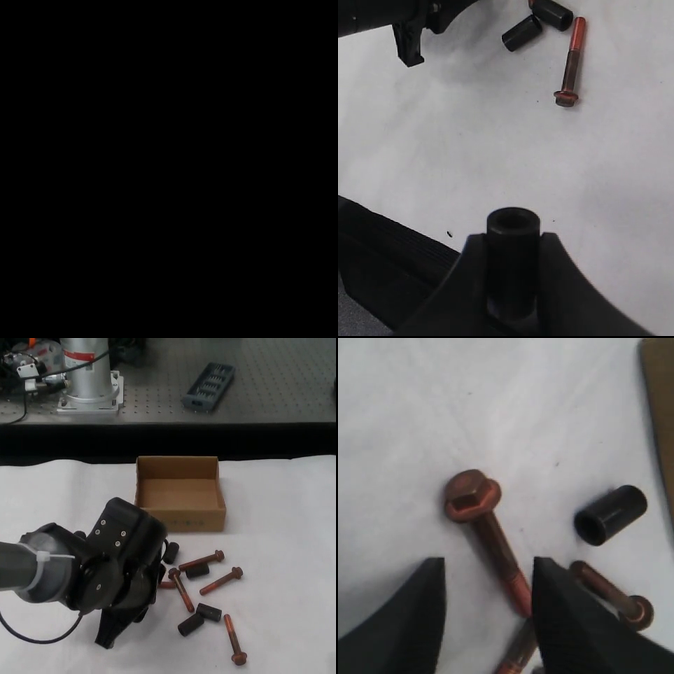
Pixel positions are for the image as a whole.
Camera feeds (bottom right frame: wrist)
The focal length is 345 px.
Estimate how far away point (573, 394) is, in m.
0.135
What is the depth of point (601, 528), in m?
0.144
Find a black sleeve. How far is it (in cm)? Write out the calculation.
Pixel: (610, 514)
Opposite edges: (599, 497), (621, 529)
Apparent size = sqrt((621 - 599)^2 + (529 - 497)^2) = 39 px
Real size: about 1.6 cm
Depth = focal length * real size / apparent size = 345 * 1.6 / 39 = 14.2 cm
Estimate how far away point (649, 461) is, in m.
0.174
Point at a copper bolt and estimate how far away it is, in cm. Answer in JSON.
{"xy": [483, 510], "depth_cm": 10.4}
